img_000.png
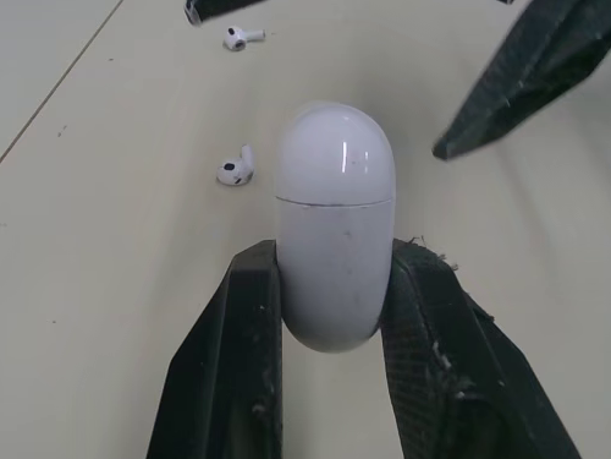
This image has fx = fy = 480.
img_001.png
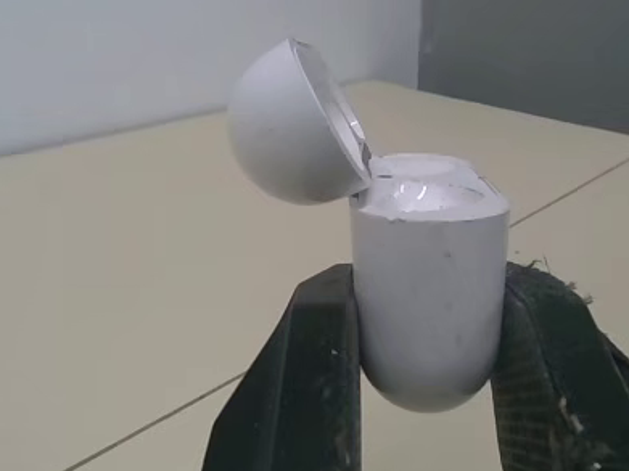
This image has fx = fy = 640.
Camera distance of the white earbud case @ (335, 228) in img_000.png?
0.074 m.
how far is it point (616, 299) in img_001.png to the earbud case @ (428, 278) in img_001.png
0.294 m.
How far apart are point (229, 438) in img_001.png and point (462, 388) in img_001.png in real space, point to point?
0.031 m.
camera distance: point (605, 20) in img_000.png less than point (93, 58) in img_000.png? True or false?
True.
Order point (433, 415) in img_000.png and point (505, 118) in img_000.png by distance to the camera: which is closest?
Point (433, 415) in img_000.png.
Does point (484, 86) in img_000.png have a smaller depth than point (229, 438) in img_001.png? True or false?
False.
